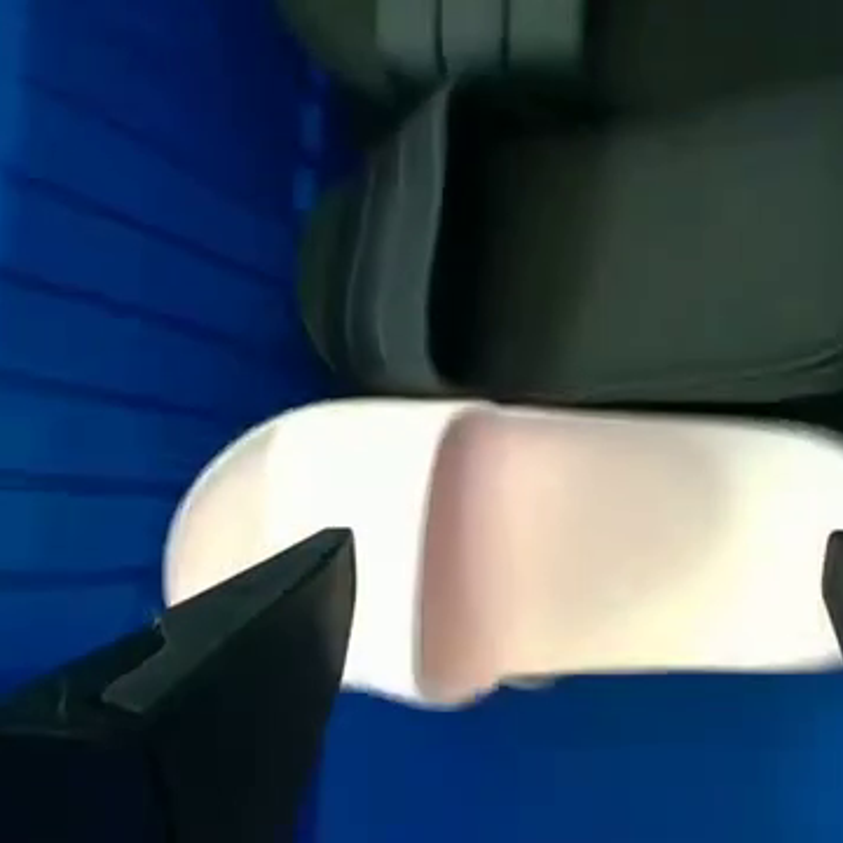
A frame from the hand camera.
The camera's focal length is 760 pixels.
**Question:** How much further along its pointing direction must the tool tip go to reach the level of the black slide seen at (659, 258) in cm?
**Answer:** 15.7 cm

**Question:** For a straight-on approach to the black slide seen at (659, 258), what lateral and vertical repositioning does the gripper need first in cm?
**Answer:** 3.4 cm right and 2.3 cm up

